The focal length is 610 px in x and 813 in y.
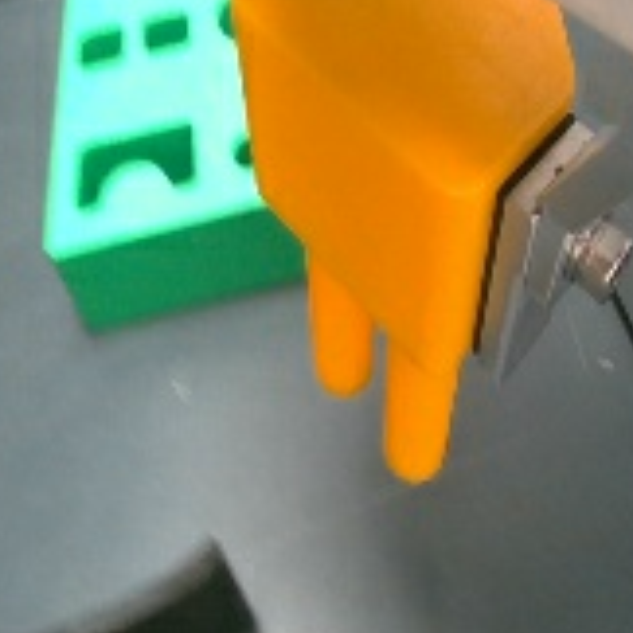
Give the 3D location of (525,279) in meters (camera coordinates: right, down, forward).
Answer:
(0.040, -0.005, 0.115)

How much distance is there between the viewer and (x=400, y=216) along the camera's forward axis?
0.119 metres

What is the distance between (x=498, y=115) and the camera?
111 mm

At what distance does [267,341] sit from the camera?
32.9 cm

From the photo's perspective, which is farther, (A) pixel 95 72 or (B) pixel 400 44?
(A) pixel 95 72

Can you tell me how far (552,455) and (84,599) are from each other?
22.2 cm

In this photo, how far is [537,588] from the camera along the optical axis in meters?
0.256

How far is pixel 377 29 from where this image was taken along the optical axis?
12.3 centimetres

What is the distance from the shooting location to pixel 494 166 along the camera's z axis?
106mm

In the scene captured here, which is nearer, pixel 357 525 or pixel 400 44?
pixel 400 44

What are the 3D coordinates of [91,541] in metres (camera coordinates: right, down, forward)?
(-0.104, 0.079, 0.289)

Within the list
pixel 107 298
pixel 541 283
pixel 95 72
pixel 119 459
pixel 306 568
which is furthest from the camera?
pixel 95 72

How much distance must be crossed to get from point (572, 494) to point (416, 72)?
209 mm

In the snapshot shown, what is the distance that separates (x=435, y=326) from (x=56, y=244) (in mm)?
235

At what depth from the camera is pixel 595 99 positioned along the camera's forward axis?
0.320 feet

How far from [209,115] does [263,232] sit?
6.2 cm

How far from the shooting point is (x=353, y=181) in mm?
126

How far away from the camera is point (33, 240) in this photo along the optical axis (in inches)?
14.96

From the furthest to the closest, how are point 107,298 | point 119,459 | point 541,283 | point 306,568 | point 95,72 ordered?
point 95,72, point 107,298, point 119,459, point 306,568, point 541,283

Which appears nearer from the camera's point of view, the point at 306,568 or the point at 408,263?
the point at 408,263

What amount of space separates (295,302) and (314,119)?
0.213 metres

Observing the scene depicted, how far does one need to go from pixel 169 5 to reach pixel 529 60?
1.044 ft

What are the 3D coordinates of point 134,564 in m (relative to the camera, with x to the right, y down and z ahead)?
(-0.082, 0.085, 0.282)
